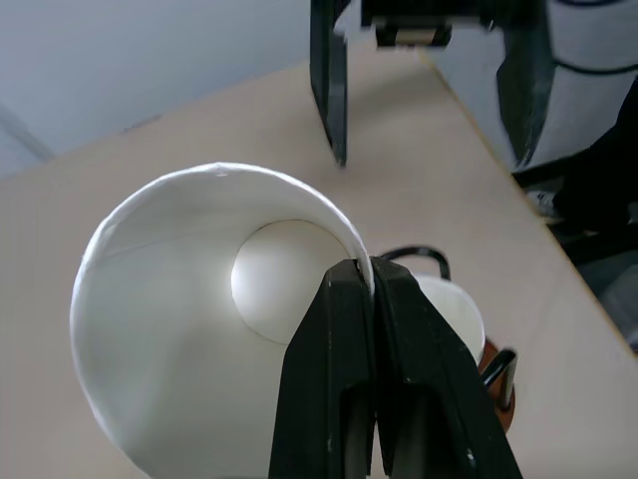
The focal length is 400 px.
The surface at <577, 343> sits 0.28 metres from the camera.
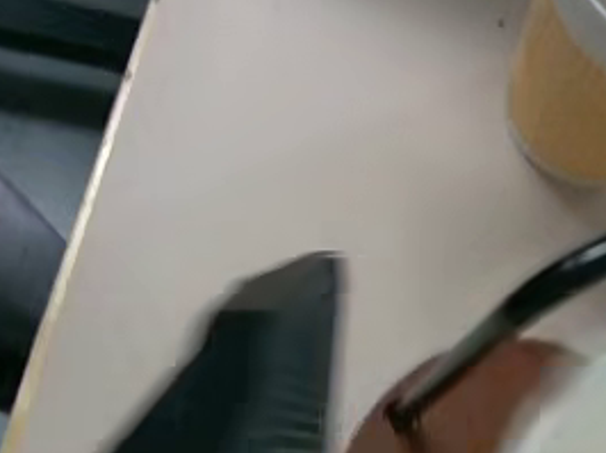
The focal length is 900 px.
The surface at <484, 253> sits 0.27 metres from the camera.
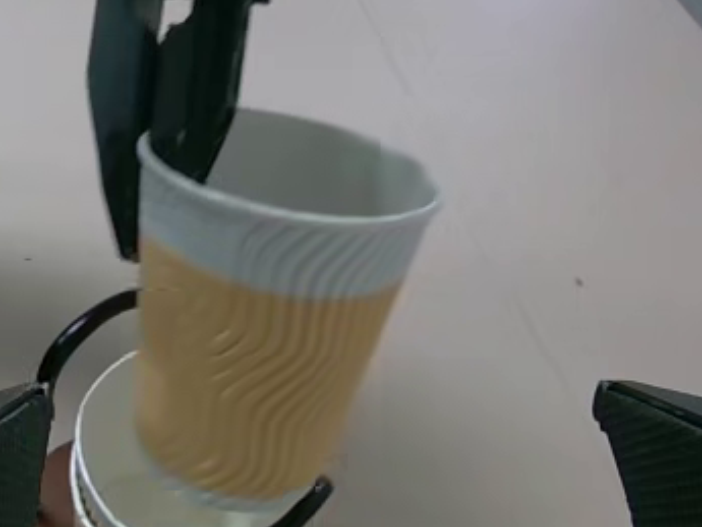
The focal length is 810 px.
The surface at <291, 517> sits 0.22 metres from the camera.
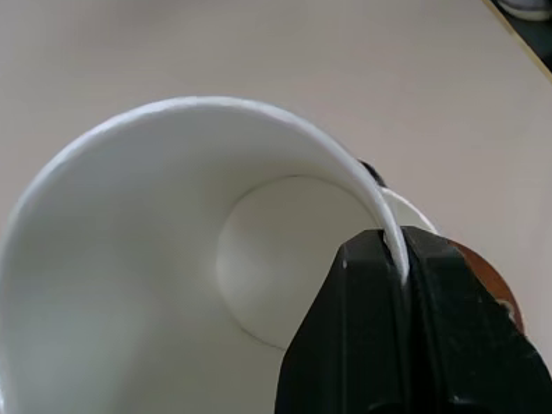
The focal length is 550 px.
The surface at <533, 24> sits 0.94 metres from the camera.
